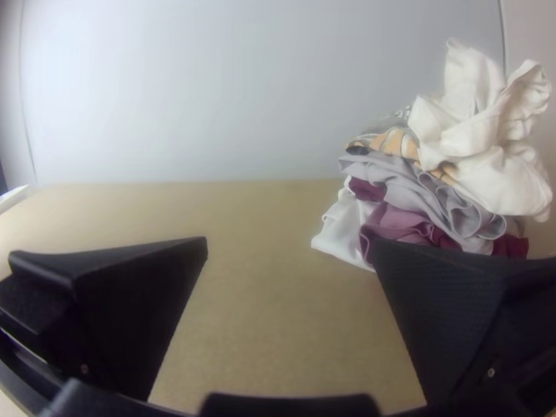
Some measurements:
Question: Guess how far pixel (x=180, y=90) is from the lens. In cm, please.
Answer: About 62.2 cm.

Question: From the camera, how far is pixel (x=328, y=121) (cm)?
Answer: Depth: 60.6 cm.

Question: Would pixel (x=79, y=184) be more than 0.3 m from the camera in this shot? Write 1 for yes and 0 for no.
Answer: 1

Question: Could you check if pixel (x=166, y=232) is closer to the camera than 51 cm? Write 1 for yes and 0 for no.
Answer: 1

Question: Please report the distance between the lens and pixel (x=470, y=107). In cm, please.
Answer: 19.2 cm from the camera.

